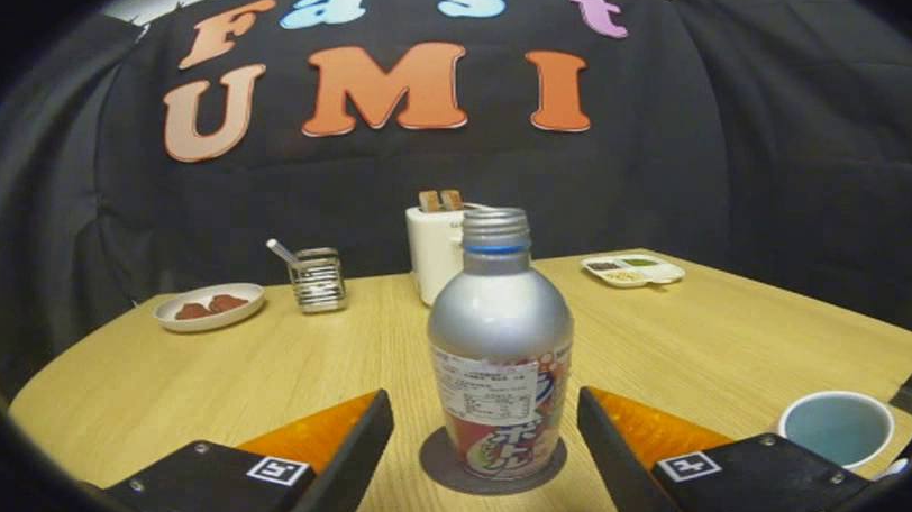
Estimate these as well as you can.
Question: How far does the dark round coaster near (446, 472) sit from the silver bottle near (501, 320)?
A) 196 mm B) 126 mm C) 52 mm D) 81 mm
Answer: B

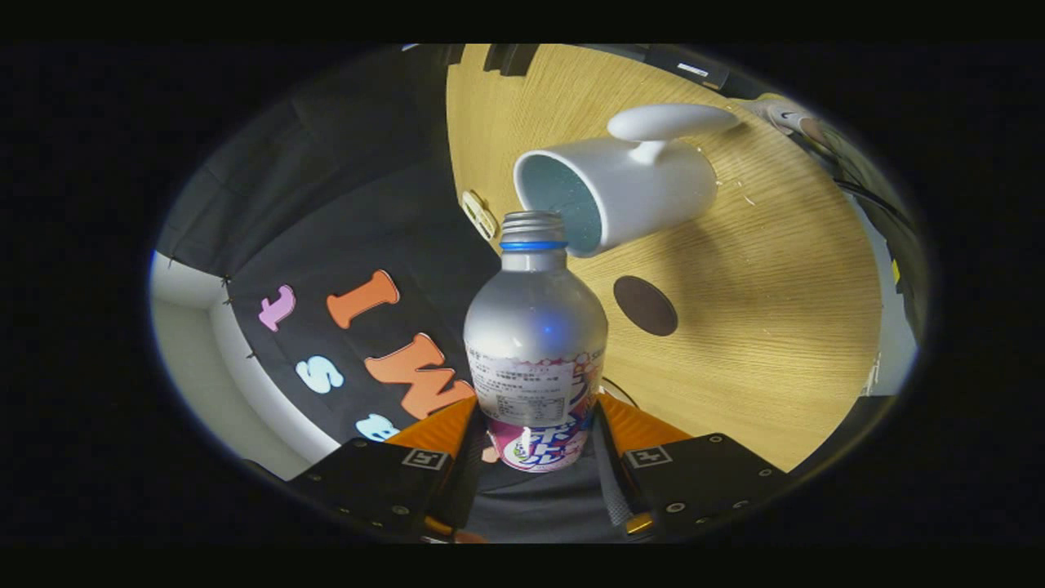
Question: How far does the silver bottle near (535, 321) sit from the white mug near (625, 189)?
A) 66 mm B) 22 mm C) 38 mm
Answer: A

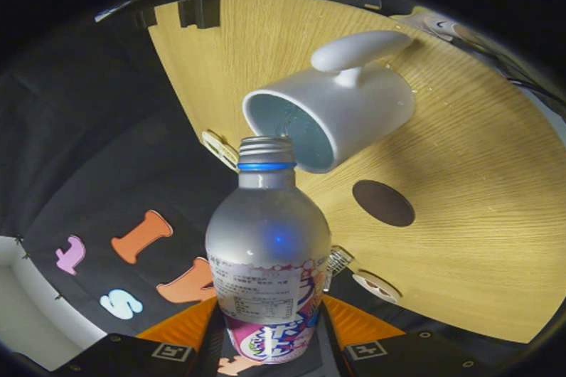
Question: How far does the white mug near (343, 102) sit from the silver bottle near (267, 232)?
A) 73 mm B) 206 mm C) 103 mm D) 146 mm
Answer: A

